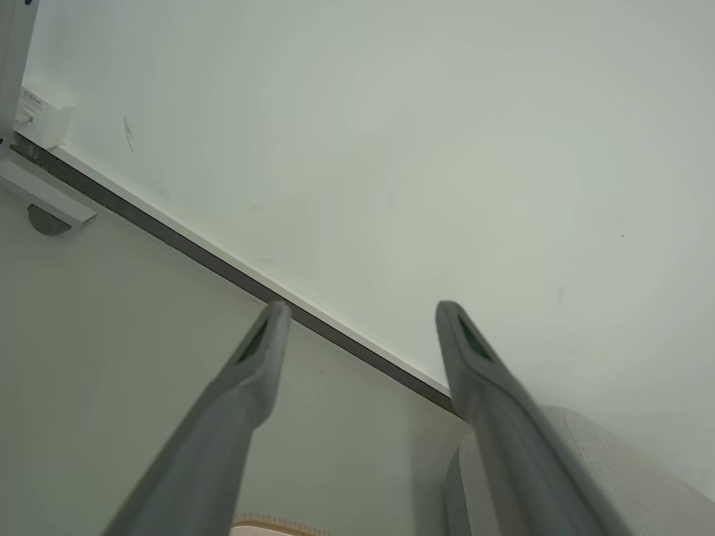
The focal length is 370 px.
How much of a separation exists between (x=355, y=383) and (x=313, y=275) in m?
0.277

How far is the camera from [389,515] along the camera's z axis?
0.646 meters

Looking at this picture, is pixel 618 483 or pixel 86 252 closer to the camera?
pixel 618 483

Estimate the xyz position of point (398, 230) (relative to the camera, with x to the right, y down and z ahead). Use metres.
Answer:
(0.085, -0.076, 0.746)

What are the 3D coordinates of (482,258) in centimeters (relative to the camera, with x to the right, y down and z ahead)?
(26.4, -1.9, 76.4)

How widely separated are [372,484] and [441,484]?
205 mm

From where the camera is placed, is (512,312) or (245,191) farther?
(512,312)

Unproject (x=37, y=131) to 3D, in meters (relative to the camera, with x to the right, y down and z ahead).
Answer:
(-0.582, -0.250, 0.642)

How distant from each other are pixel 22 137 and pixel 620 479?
119.0cm

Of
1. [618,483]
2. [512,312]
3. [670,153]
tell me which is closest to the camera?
[618,483]

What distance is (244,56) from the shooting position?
2.004 feet

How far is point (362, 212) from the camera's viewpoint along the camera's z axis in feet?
2.400

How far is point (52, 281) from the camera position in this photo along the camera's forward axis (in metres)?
0.570

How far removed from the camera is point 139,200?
2.422ft

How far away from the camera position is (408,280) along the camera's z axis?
80.3 cm

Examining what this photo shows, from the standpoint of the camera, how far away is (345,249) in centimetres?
77.5

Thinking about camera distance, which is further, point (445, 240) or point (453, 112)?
point (445, 240)

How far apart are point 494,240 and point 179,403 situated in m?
0.649

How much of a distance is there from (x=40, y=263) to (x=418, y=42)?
0.711 m

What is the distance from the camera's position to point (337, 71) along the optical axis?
612 millimetres

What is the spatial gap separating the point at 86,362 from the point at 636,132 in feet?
3.169

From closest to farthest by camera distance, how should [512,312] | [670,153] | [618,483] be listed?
[618,483], [670,153], [512,312]

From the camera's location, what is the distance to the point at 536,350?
2.875ft
